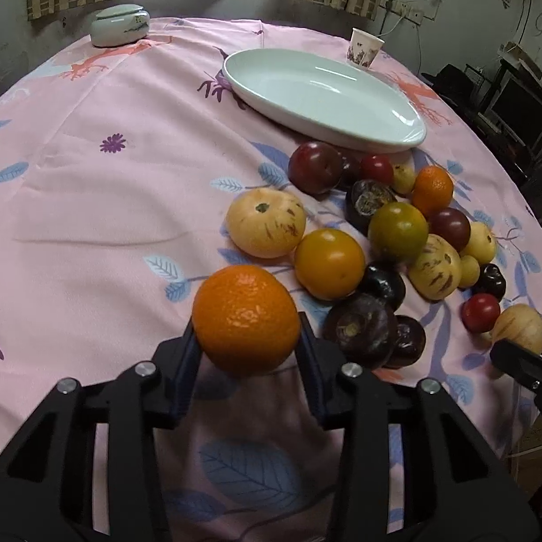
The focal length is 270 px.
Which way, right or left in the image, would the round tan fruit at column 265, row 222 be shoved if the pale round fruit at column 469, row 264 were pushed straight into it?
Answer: left
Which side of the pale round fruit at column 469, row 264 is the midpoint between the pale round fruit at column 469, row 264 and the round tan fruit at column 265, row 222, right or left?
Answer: left
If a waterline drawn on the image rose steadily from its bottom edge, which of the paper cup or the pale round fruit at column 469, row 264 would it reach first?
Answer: the pale round fruit
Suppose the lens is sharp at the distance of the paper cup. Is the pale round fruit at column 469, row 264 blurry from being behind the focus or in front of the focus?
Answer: in front of the focus
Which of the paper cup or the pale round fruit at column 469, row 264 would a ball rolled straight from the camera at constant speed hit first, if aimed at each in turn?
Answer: the pale round fruit
